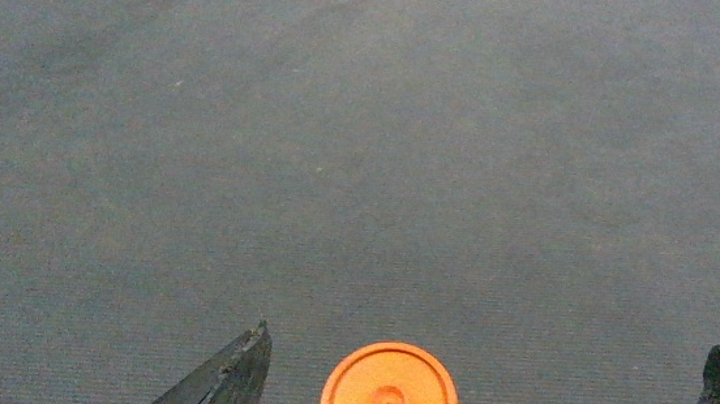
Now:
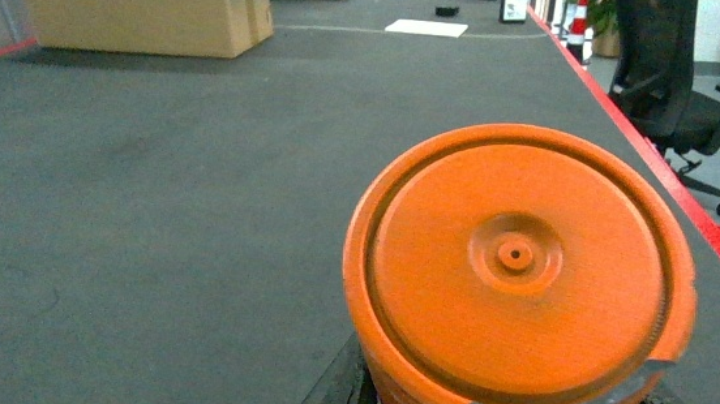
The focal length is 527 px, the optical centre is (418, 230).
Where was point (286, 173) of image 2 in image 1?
[303, 91]
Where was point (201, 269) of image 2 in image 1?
[182, 275]
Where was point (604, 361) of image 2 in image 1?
moved
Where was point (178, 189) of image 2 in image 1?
[144, 121]
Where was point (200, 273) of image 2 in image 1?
[180, 283]
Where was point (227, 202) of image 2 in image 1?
[218, 144]
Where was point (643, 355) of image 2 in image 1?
moved
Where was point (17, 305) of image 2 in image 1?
out of view
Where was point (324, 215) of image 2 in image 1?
[367, 166]
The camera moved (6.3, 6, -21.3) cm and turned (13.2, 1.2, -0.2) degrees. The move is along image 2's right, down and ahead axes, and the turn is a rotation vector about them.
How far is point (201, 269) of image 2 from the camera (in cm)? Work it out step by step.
In image 1: (182, 275)
Lens distortion: small
With the camera's turn undone = (182, 275) rotated by (-13.2, -1.2, 0.2) degrees = (156, 402)
Parallax in y = 402 - 269 = 133 px
Pixels from centre = 402 - 230 = 172 px
Depth = (focal length · move down - pixels from centre · move ahead) / parallax = (527 · 6 - 172 · (-21.3)) / 133 = (3162 - (-3663.6)) / 133 = 6825.6 / 133 = 51.3 cm
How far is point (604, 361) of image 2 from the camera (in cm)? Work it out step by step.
In image 1: it moved, so can't triangulate
Depth by eye ≈ 6.1 cm
